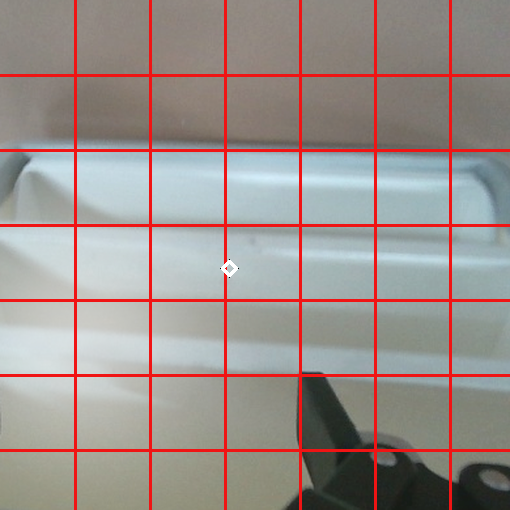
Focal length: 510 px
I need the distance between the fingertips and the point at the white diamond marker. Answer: My estimate: 3.1 inches.
